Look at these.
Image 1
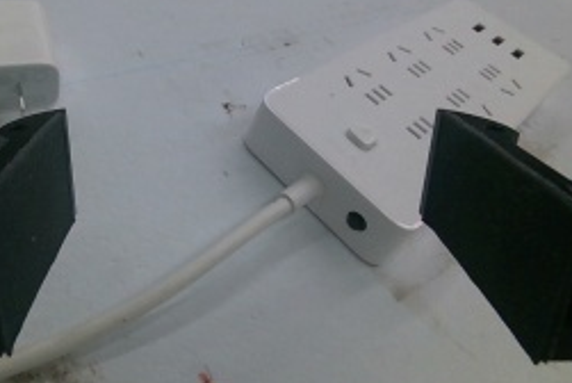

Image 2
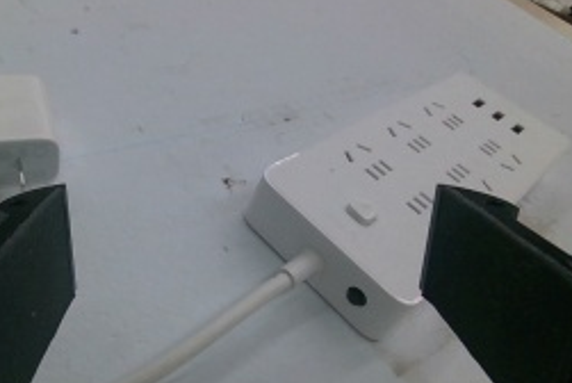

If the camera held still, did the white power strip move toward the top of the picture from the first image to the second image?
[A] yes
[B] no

[B] no

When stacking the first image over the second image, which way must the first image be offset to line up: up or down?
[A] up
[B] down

[B] down

